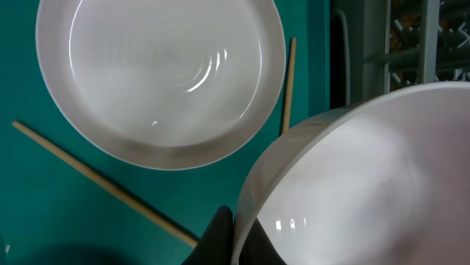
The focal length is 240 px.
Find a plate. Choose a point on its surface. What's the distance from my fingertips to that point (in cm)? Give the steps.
Where the fingertips would meet: at (233, 217), depth ≈ 9.5 cm
Plate: at (162, 68), depth ≈ 20.2 cm
Ahead = object depth − fingertip depth = 20.2 − 9.5 = 10.7 cm
Right of the fingertips ≈ -6.1 cm
Down from the fingertips ≈ -8.8 cm
Total distance = √(ahead² + right² + down²) = √(10.7² + (-6.1)² + (-8.8)²) = 15.1 cm
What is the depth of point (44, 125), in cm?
18.7
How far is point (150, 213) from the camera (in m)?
0.212
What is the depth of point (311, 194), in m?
0.116
